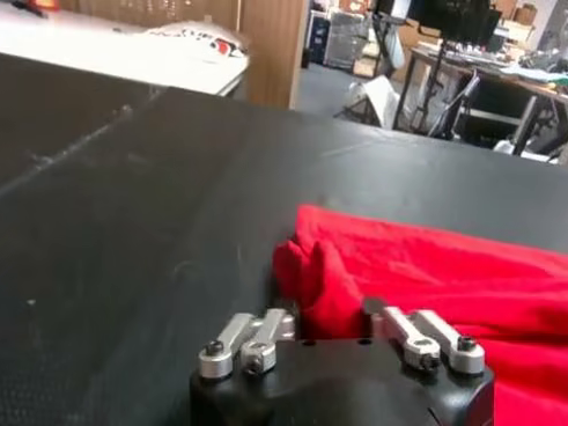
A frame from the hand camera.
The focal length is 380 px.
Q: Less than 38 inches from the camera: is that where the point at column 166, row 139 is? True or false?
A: True.
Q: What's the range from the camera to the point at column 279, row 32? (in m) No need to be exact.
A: 1.00 meters.
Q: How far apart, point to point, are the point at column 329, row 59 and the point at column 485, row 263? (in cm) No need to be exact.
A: 628 centimeters.
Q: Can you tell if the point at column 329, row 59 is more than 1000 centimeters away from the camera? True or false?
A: False.
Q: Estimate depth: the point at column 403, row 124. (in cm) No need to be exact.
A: 328 centimeters.
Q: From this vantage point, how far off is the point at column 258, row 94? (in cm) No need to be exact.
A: 114 centimeters.
